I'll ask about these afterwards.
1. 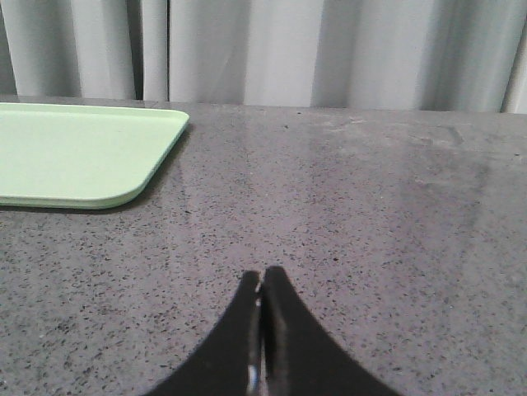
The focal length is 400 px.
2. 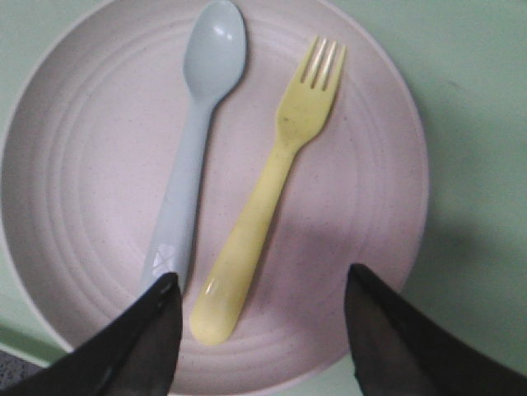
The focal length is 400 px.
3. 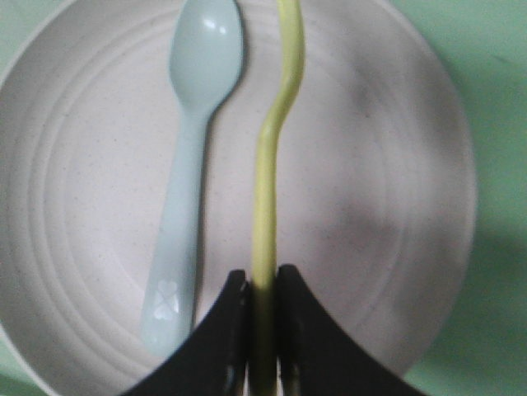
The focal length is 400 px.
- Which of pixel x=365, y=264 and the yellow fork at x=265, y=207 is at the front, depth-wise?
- the yellow fork at x=265, y=207
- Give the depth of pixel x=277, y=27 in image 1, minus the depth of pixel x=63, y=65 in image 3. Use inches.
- 17.3 inches
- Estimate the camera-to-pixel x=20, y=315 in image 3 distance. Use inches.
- roughly 6.4 inches
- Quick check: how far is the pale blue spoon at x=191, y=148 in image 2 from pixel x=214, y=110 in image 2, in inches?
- roughly 0.9 inches
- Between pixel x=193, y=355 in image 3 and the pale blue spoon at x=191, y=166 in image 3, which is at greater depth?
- the pale blue spoon at x=191, y=166 in image 3
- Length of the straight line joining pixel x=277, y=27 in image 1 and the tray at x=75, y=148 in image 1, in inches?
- roughly 13.7 inches
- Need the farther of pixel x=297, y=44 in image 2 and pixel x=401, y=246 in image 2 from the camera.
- pixel x=297, y=44 in image 2
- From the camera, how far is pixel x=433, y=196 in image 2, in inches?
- roughly 8.2 inches
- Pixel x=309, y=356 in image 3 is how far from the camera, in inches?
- roughly 2.8 inches
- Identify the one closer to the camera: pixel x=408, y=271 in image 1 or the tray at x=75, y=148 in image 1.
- pixel x=408, y=271 in image 1
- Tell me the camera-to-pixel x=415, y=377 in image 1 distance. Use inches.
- roughly 7.6 inches
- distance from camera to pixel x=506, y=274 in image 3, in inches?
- roughly 6.6 inches
